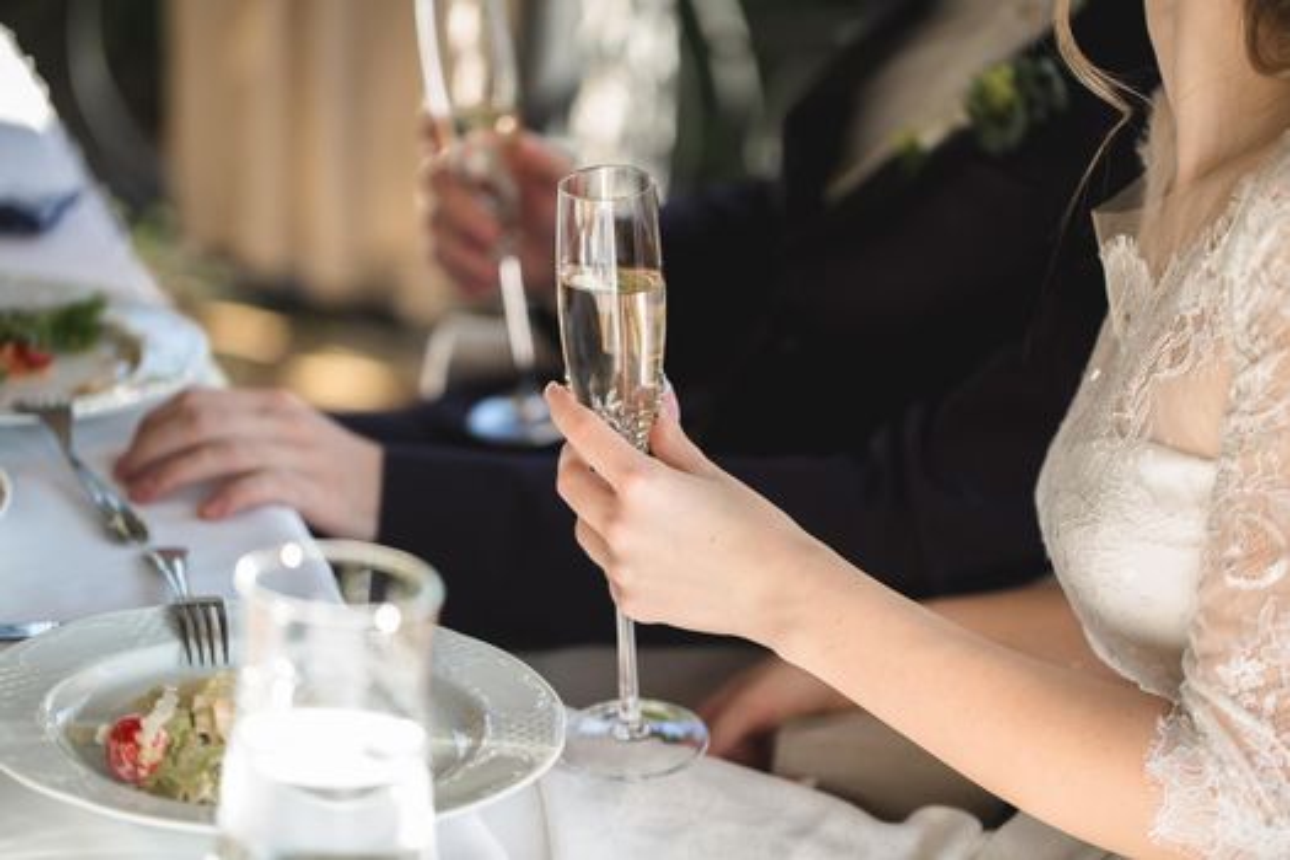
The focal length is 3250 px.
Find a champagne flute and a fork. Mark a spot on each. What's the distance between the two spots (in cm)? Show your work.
Champagne flute: pixel (630, 409), depth ≈ 128.4 cm
Fork: pixel (87, 475), depth ≈ 146.3 cm
Gap in the image plane ≈ 24.7 cm
Depth gap = 146.3 - 128.4 = 17.9 cm
Distance = √(gap in the image plane² + depth gap²) = √(24.7² + 17.9²) = 30.5 cm
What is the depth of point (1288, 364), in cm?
125.9
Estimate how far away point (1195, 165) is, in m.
1.45
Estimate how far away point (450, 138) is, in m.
1.97
